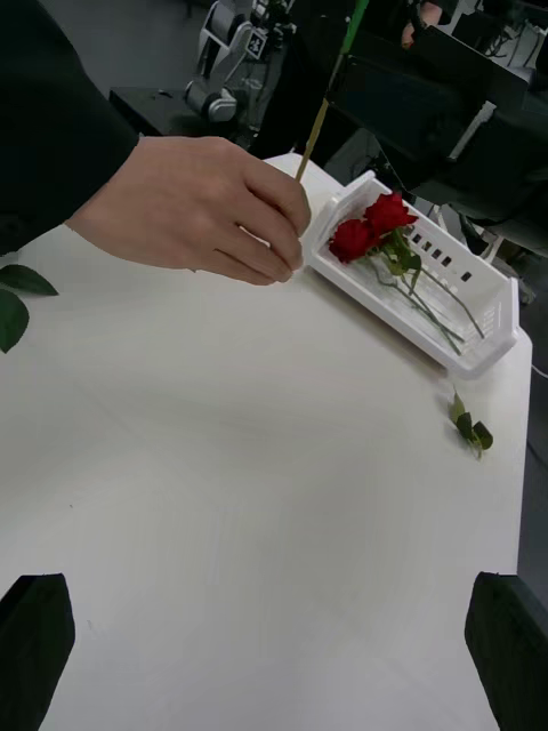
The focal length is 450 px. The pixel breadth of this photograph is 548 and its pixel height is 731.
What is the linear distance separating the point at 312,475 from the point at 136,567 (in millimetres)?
209

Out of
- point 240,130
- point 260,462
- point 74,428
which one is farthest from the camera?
point 240,130

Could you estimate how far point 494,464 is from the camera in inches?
26.01

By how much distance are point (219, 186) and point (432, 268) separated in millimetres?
726

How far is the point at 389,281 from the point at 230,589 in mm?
648

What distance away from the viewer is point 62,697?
0.286 m

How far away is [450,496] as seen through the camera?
0.573 m

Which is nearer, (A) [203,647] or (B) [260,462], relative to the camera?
(A) [203,647]

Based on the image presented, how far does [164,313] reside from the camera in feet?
1.786

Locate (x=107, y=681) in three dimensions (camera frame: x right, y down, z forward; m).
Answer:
(-0.111, 0.215, 0.301)

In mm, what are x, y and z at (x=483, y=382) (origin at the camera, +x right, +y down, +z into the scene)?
(381, 29, 802)

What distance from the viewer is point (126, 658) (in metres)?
0.314

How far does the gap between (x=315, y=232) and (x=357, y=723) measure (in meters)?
0.628

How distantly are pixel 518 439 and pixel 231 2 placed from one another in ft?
7.511

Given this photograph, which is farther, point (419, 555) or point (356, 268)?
point (356, 268)

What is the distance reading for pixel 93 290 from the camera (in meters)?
0.514

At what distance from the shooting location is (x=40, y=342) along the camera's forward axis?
44.2 cm

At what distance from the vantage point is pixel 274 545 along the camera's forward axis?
0.420m

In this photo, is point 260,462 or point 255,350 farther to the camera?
point 255,350

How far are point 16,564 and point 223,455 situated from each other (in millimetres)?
199

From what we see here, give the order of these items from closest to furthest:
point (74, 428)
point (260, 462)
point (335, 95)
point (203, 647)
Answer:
point (335, 95), point (203, 647), point (74, 428), point (260, 462)

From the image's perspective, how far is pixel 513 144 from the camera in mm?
210

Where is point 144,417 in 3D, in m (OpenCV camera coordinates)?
(-0.125, 0.051, 0.442)
